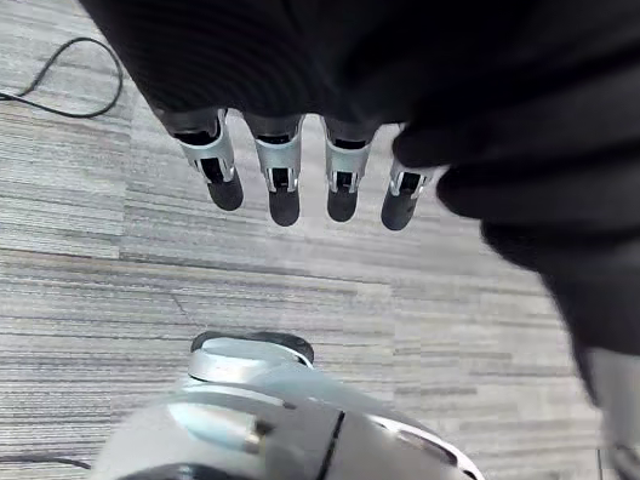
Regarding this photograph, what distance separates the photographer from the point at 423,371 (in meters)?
0.652

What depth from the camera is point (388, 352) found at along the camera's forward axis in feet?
2.112

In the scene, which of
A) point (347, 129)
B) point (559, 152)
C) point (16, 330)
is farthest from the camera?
point (16, 330)

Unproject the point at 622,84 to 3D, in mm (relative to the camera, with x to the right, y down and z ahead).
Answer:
(44, -23, 52)

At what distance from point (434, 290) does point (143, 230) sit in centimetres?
52.0

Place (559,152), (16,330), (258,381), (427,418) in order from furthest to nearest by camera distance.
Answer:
(427,418) > (16,330) > (258,381) > (559,152)

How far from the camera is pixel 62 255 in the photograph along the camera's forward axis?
1.838 feet

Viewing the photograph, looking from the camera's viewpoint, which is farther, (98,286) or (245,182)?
(245,182)

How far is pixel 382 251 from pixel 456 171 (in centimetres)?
62.3

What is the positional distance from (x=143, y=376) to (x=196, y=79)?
558 mm

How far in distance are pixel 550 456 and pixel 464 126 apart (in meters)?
0.879

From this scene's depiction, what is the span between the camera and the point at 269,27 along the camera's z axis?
0.220ft

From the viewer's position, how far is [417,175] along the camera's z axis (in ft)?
0.484

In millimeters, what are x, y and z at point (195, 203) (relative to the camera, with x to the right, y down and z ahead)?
(-199, -58, 625)

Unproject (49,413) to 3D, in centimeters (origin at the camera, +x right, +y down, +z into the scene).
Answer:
(-35.6, 23.1, 50.5)

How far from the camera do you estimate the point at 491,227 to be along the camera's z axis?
0.087 metres

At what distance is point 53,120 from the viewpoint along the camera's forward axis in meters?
0.608

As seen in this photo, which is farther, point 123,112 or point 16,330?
point 123,112

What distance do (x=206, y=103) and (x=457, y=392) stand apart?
70.9 centimetres

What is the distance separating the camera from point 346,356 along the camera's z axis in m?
0.621

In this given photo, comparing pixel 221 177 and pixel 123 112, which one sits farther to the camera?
pixel 123 112

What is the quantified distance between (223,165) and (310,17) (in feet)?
0.308

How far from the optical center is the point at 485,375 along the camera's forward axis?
2.246 feet
